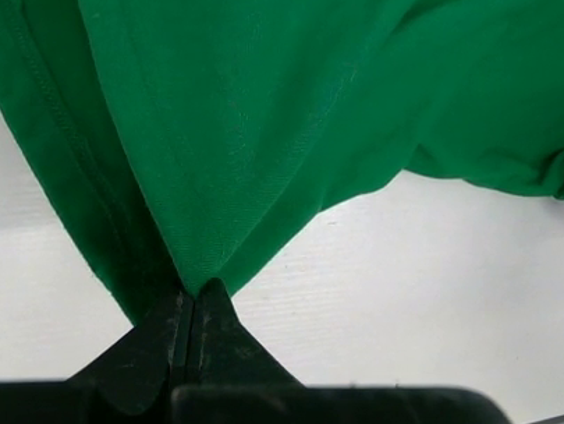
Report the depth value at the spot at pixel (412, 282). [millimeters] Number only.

376

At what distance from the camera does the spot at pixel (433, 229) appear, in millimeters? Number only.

367

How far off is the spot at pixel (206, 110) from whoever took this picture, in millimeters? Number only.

248

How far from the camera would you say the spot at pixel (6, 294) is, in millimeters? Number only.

258

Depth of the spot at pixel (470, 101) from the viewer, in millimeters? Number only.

332

